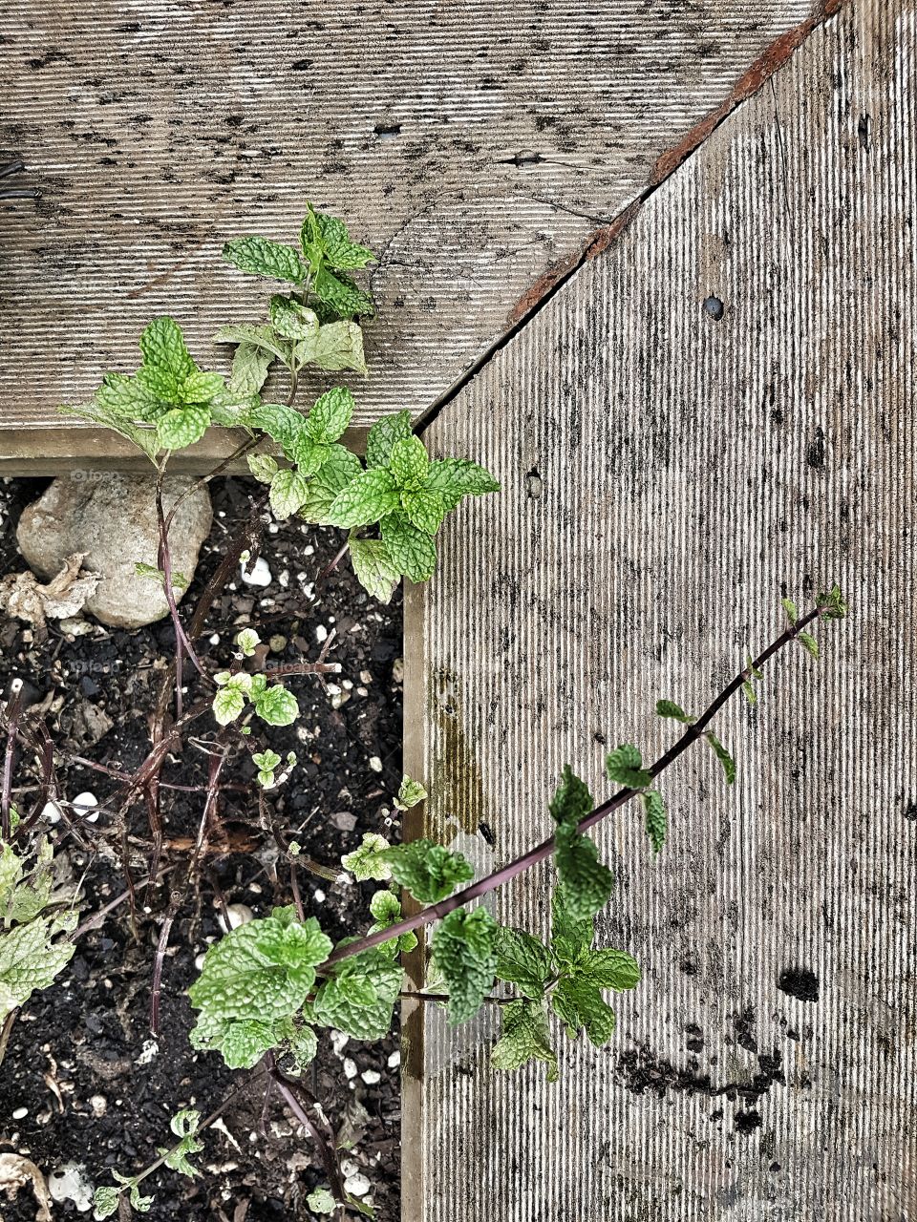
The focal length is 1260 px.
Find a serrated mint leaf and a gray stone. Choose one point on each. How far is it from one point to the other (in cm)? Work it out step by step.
Serrated mint leaf: at (260, 970), depth ≈ 33.4 cm
Gray stone: at (117, 537), depth ≈ 42.9 cm
Difference in the image plane ≈ 13.6 cm
Depth difference = 42.9 - 33.4 = 9.5 cm
Straight-line distance = sqrt(difference in the image plane^2 + depth difference^2) = sqrt(13.6^2 + 9.5^2) = 16.6 cm
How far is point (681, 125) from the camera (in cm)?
40.6
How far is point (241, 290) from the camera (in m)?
0.407
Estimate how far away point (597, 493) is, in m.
0.410
